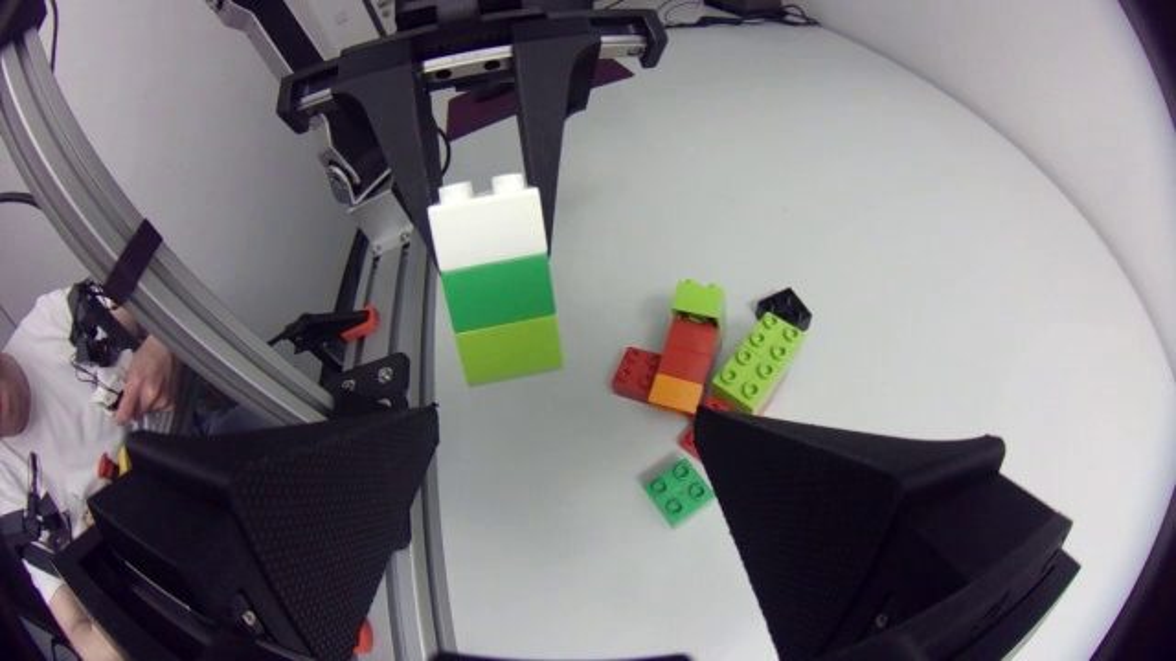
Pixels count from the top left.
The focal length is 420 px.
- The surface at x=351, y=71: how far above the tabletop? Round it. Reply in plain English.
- It's 10 inches up.
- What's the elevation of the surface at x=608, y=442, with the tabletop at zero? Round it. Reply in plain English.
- It's 0 inches up.
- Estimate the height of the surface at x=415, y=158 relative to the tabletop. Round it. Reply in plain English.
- It's 9 inches up.
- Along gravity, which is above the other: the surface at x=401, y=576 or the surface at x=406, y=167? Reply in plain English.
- The surface at x=406, y=167 is higher.
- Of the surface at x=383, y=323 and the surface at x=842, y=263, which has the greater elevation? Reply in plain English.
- It's the surface at x=383, y=323.
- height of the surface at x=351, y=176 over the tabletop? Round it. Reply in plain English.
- It's 5 inches up.
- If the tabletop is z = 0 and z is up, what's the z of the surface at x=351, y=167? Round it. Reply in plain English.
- It's 5 inches up.
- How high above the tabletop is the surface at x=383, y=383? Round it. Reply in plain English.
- Its height is 2 inches.
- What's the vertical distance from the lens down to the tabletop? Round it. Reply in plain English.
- The camera is at 11 inches.
